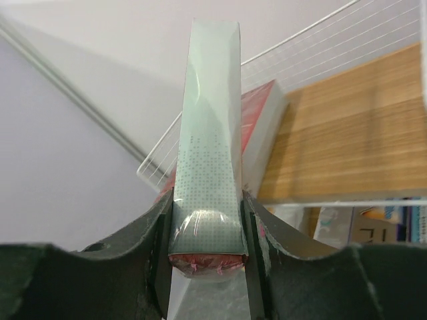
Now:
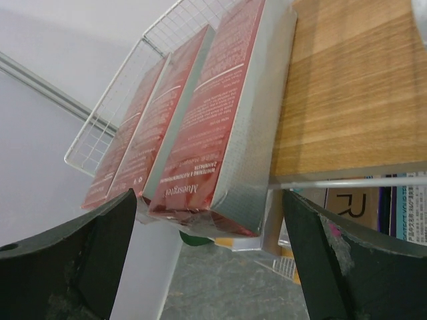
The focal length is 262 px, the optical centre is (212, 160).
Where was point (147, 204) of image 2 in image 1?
moved
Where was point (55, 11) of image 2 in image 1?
[129, 56]
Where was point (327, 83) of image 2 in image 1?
[363, 135]
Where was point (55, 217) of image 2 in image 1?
[81, 231]
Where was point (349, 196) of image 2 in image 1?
[371, 230]
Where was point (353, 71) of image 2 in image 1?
[383, 129]
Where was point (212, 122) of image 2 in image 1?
moved
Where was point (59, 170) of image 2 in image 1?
[93, 187]
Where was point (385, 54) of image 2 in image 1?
[406, 120]
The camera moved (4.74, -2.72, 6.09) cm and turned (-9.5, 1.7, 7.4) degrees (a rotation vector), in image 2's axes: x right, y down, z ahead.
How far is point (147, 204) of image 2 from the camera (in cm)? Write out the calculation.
Same point in image 1: it moved, so can't triangulate
Depth ≈ 16.5 cm
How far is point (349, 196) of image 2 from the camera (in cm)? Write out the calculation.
Same point in image 1: (371, 230)
Lens distortion: small
Corrected for the turn = (371, 230) rotated by (9.5, -1.7, -7.4) degrees = (362, 165)
Disparity in y = 165 - 196 = -31 px
Pixels from centre = 165 - 160 = 5 px
Depth = (focal length * move down - pixels from centre * move ahead) / disparity = (262 * (-2.72) - 5 * 6.09) / (-31) = (-712.64 - 30.45) / (-31) = -743.09 / (-31) = 24.0 cm
